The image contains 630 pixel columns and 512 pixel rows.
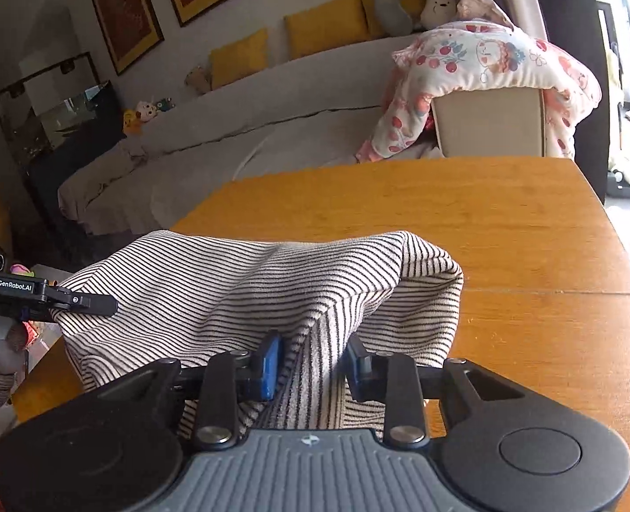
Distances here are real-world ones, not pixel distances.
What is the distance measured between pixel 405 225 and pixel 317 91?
121.1 centimetres

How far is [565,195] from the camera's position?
0.275 meters

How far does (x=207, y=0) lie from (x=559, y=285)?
2.086 m

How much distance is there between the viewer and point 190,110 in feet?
5.575

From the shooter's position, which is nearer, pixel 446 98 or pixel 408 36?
pixel 446 98

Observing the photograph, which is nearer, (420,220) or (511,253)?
(511,253)

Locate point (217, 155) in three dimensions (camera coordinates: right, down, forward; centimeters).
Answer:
(-39.9, -41.2, 126.2)

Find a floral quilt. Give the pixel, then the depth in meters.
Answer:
[491, 61], 0.455 meters

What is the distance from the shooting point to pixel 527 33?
0.611 m

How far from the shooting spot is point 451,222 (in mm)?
296

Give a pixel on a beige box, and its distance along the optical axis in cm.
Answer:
[486, 123], 55.3 cm

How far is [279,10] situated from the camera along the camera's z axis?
1.313m

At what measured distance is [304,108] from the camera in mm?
1381

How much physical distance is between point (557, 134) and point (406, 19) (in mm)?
797

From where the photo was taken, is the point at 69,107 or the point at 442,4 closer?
the point at 442,4

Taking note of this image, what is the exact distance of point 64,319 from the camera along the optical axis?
0.188 m

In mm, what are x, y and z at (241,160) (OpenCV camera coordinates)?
(-241, -312, 1029)

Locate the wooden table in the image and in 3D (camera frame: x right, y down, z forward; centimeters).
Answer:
(504, 228), at (17.3, -2.6, 26.5)

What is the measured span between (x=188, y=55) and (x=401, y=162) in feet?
6.306

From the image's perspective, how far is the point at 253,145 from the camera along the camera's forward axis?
1123 millimetres

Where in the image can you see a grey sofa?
[218, 140]
